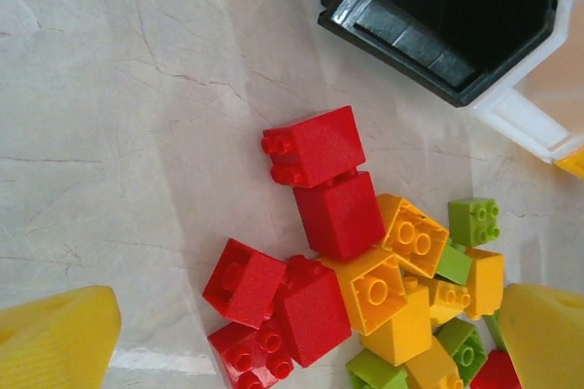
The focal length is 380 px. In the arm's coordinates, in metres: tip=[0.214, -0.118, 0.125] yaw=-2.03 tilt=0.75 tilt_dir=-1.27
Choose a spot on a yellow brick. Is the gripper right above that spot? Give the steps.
Yellow brick: at (404, 336)
Spot straight below the gripper: (180, 241)
Offset right in the picture ~ 0.118 m
Offset up in the picture ~ -0.063 m
Picture right, in the arm's axes = (cos(yaw), sin(yaw)) = (cos(-2.03), sin(-2.03)) = (-0.443, -0.896)
Picture up, in the arm's axes = (-sin(yaw), cos(yaw)) = (0.896, -0.443)
Move = offset right * picture right + offset up * picture up = 0.118 * (-0.443, -0.896) + (-0.063) * (0.896, -0.443) = (-0.109, -0.078) m
Goal = tip + move = (0.214, -0.118) + (-0.109, -0.078) = (0.105, -0.196) m
Length of the move = sqrt((-0.109)**2 + (-0.078)**2) = 0.134 m
Lined up (within 0.02 m)? 0.134 >= 0.02, so no
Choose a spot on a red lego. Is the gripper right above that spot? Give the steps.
Red lego: at (314, 149)
Spot straight below the gripper: (180, 241)
Offset right in the picture ~ 0.055 m
Offset up in the picture ~ 0.044 m
Picture right, in the arm's axes = (cos(yaw), sin(yaw)) = (cos(-2.03), sin(-2.03)) = (-0.443, -0.896)
Picture up, in the arm's axes = (-sin(yaw), cos(yaw)) = (0.896, -0.443)
Move = offset right * picture right + offset up * picture up = 0.055 * (-0.443, -0.896) + 0.044 * (0.896, -0.443) = (0.015, -0.069) m
Goal = tip + move = (0.214, -0.118) + (0.015, -0.069) = (0.229, -0.187) m
Length of the move = sqrt(0.015**2 + (-0.069)**2) = 0.071 m
Lined up (within 0.02 m)? 0.071 >= 0.02, so no
